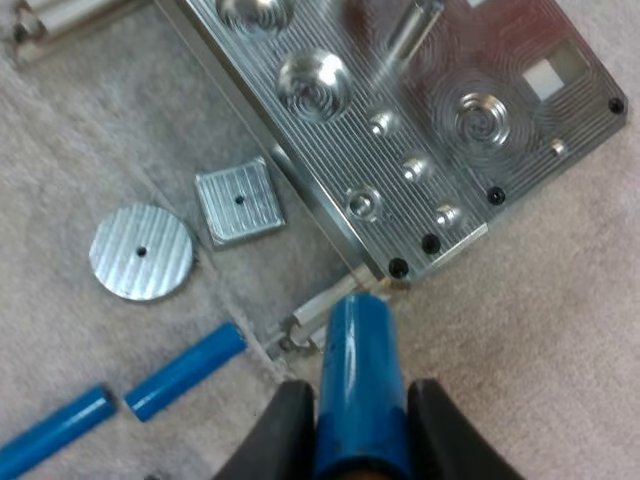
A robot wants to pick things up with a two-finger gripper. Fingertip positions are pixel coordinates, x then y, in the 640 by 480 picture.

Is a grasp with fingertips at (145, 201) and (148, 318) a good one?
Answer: Yes

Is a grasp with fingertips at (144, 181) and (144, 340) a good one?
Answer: Yes

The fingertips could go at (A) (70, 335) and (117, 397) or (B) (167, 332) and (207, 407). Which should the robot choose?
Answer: B

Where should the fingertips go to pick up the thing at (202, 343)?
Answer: [[167, 337], [210, 400]]

